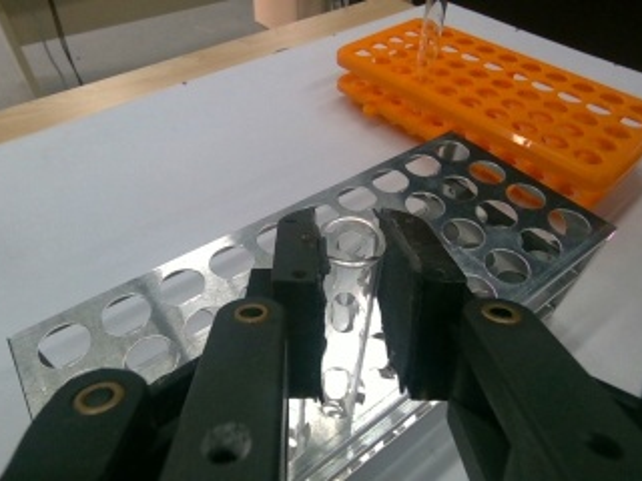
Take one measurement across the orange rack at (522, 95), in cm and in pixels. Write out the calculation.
True span ~ 24.4 cm
Edge pixels: (339, 48), (637, 161)
Apparent span = sqrt((637 - 339)**2 + (161 - 48)**2) = 319 px
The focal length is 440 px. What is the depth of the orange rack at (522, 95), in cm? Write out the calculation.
Depth = focal length * true span / apparent span = 440 * 24.4 / 319 = 33.7 cm
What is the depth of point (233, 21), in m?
2.255
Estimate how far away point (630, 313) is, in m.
0.255
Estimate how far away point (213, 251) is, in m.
0.189
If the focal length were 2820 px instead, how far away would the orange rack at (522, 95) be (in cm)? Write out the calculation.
Depth = focal length * true span / apparent span = 2820 * 24.4 / 319 = 215.7 cm
